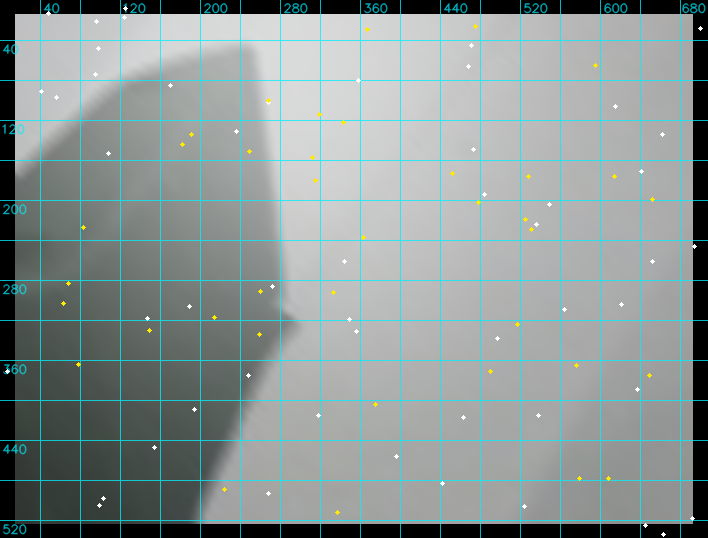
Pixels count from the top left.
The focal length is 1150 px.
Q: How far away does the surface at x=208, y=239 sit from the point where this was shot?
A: The depth is 9.7 centimetres.
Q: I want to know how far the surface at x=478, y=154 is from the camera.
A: Looks like 16.7 centimetres.
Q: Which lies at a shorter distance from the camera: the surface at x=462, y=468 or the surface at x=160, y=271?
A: The surface at x=160, y=271, it seems.
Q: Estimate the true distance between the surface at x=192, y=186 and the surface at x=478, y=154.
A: They're about 8.0 centimetres apart.
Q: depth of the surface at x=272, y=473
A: Approximately 15.9 centimetres.
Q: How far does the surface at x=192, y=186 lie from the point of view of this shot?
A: That's 9.4 centimetres.
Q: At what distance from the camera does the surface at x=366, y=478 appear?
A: Roughly 15.3 centimetres.
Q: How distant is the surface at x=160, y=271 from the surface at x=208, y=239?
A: Just about 0.9 centimetres.
